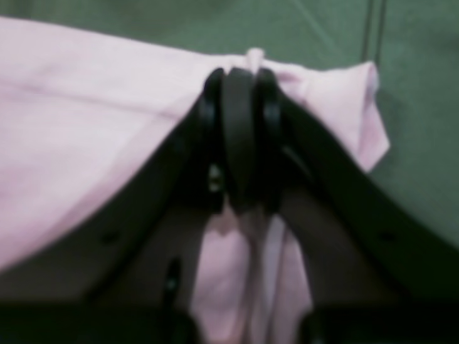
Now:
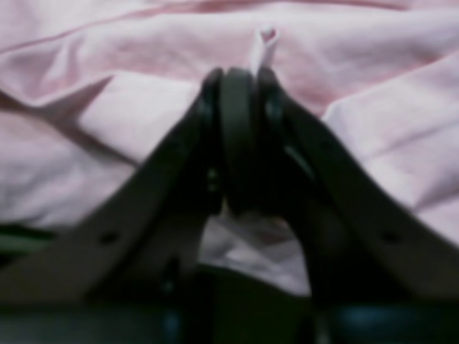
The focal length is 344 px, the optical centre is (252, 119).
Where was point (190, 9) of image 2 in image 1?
out of view
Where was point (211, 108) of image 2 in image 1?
on the gripper
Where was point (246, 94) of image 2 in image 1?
on the gripper
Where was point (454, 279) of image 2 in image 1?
on the gripper
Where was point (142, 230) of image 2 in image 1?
on the gripper
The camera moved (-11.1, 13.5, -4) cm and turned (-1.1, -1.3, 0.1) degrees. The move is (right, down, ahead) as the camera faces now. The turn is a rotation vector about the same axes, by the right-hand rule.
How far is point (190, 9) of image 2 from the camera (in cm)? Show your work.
In image 1: out of view, so can't triangulate
Estimated depth ~ 15.2 cm
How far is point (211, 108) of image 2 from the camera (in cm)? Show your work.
In image 1: it moves with the camera, so can't triangulate
Estimated depth ~ 9.7 cm
